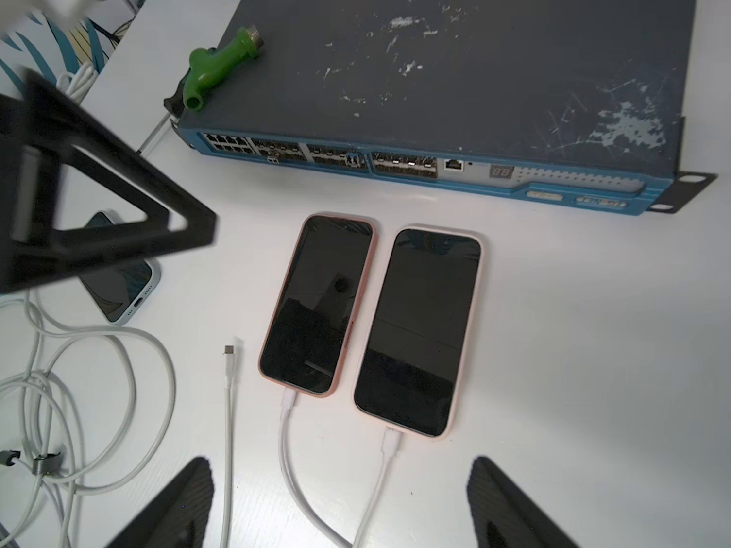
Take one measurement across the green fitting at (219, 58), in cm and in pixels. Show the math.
Real span: about 9.8 cm
Endpoints: (183, 93), (252, 27)
Span in pixels = sqrt((252 - 183)^2 + (93 - 27)^2) = 95 px
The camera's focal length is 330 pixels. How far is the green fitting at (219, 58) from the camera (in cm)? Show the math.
Depth = focal length * real span / span in pixels = 330 * 9.8 / 95 = 34.0 cm
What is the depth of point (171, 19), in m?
0.533
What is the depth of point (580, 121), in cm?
23.0
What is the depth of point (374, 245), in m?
0.296
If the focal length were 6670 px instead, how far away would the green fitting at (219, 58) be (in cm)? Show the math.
Depth = focal length * real span / span in pixels = 6670 * 9.8 / 95 = 688.1 cm
